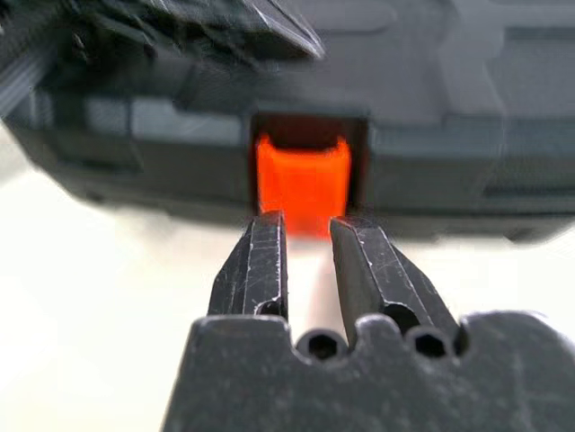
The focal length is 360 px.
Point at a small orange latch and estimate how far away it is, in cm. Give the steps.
Position in the image: (304, 184)
Edges: (258, 184), (348, 188)
Size in the image = sqrt((348 - 258)**2 + (188 - 184)**2) = 90 px
Real size ~ 3.0 cm
Depth = focal length * real size / size in the image = 360 * 3.0 / 90 = 12.0 cm
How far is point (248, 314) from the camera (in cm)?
6.6
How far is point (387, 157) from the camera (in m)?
0.107
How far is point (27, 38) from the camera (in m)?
0.106
